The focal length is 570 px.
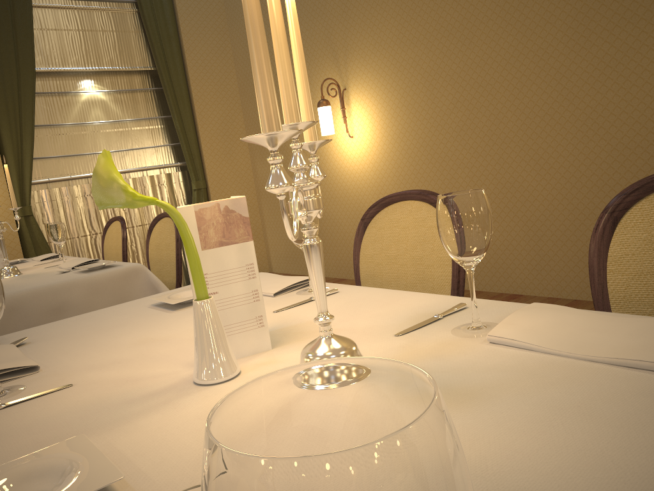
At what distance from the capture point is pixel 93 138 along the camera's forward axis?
545 cm

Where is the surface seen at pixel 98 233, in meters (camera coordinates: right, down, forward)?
(-2.19, -0.11, 5.44)

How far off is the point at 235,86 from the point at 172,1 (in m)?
1.03

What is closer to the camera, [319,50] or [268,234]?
[319,50]

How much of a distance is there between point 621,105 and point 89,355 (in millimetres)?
3071

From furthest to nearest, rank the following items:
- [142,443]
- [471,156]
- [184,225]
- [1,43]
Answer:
[1,43] > [471,156] > [184,225] > [142,443]

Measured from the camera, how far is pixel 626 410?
598 millimetres

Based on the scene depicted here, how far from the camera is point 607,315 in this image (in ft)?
2.77

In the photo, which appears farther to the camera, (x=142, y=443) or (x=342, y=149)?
(x=342, y=149)

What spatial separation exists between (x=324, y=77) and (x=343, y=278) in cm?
184

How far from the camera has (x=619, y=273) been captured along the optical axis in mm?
1152

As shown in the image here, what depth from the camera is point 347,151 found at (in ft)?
16.3

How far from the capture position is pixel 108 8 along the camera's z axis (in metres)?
5.40

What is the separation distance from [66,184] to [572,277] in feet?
14.5

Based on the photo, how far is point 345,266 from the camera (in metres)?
5.34

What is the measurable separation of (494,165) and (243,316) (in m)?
3.22

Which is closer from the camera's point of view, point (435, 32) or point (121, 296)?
point (121, 296)

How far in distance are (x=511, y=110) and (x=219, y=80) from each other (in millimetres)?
3420

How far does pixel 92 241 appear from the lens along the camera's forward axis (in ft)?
17.7

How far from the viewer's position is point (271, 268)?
6371mm

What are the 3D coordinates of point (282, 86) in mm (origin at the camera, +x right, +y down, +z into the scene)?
(-60, -214, 765)

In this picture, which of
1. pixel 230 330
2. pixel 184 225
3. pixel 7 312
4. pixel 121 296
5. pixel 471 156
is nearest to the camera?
pixel 184 225

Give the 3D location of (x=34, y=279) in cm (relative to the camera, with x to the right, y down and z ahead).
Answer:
(-136, 16, 264)
